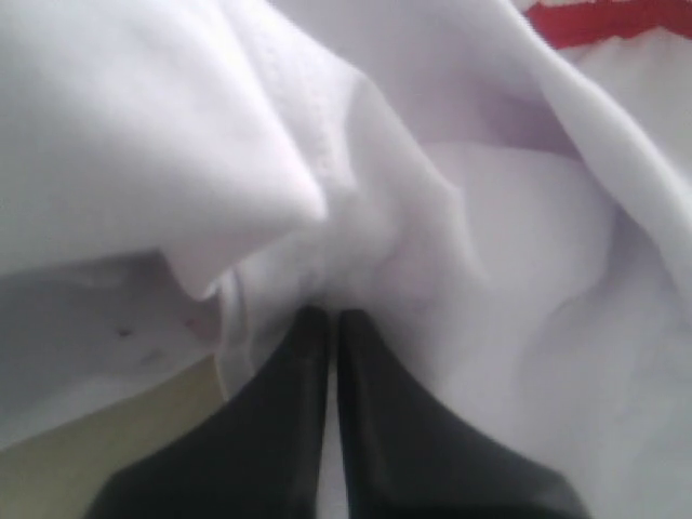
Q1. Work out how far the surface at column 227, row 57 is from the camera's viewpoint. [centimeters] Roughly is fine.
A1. Roughly 12 centimeters.

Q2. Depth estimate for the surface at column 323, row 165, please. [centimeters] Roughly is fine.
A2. Estimated at 12 centimeters.

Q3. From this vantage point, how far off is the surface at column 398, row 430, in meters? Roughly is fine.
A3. Its depth is about 0.07 meters.

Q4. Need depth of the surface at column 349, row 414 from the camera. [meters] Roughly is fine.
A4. Around 0.09 meters.

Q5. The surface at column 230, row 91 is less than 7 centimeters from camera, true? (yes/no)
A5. No

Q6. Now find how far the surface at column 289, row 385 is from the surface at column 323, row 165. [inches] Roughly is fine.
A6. Straight line: 2 inches.

